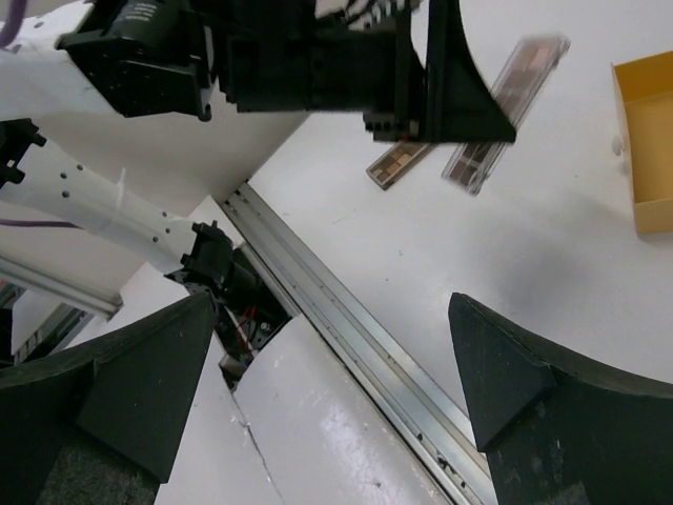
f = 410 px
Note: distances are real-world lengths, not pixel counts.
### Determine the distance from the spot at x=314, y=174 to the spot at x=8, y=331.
I get 92 cm.

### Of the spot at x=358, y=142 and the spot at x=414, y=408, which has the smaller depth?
The spot at x=414, y=408, it seems.

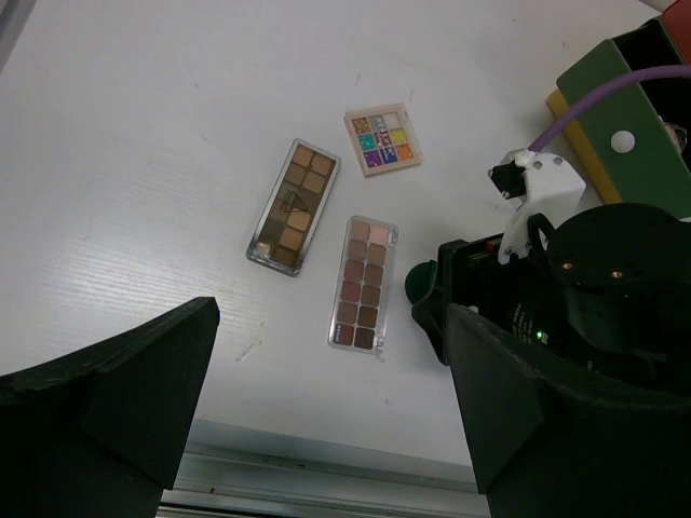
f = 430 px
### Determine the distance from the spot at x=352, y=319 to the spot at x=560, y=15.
I get 53 cm.

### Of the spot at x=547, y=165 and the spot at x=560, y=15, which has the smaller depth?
The spot at x=547, y=165, it seems.

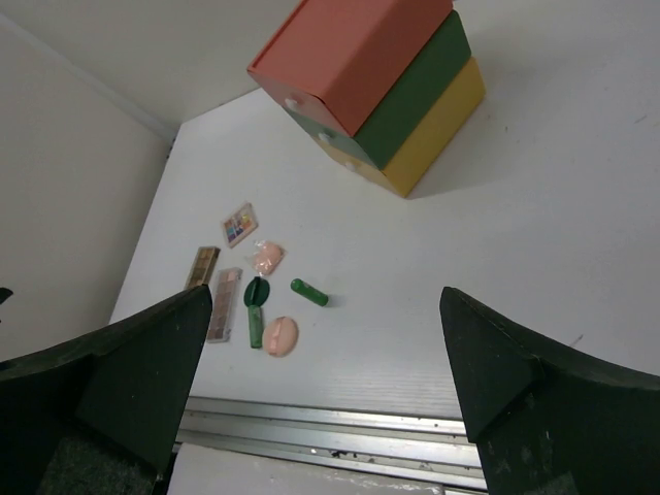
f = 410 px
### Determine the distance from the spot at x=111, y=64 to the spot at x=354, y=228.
I get 77 cm.

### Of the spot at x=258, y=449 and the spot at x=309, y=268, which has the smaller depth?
The spot at x=258, y=449, it seems.

